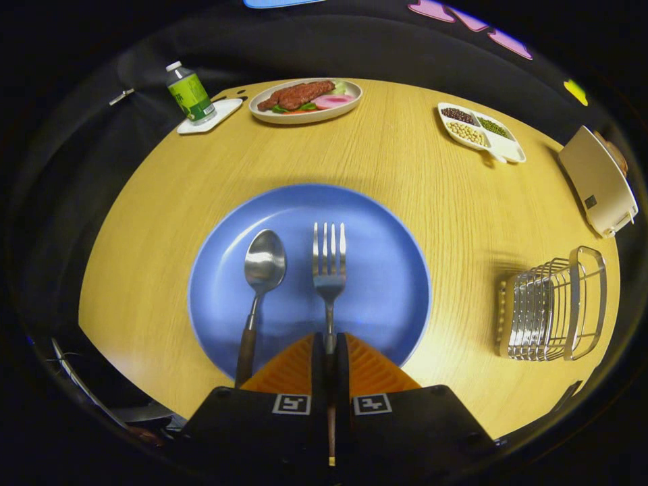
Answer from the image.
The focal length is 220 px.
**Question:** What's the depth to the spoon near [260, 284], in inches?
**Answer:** About 7.3 inches.

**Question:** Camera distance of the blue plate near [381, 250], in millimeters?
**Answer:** The blue plate near [381, 250] sits about 190 millimeters away.

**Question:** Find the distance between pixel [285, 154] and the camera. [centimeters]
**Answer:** 27.5 centimeters or so.

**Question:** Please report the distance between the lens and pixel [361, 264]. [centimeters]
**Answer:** I'd estimate 18.9 centimeters.

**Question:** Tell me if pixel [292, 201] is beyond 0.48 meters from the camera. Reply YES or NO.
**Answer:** NO

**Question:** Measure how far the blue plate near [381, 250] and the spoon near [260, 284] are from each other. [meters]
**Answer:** About 0.112 meters, straight-line.

